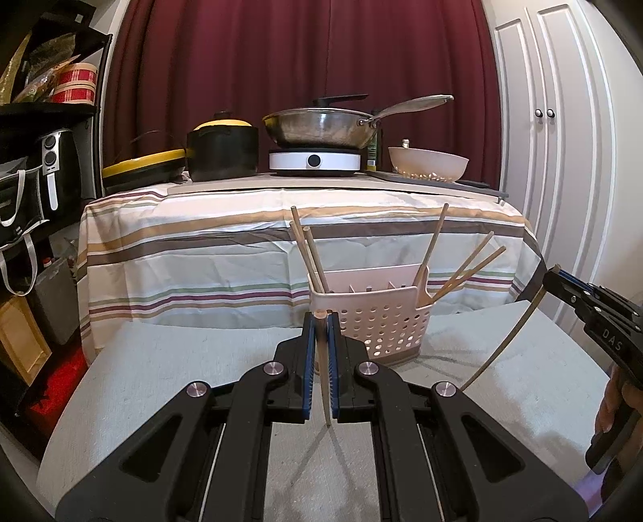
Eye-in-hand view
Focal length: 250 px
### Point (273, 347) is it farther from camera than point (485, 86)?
no

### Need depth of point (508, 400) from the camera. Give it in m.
0.254

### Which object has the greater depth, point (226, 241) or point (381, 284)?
point (226, 241)

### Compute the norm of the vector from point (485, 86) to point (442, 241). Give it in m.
0.823

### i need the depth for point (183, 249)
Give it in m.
0.477

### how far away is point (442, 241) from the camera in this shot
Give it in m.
0.516

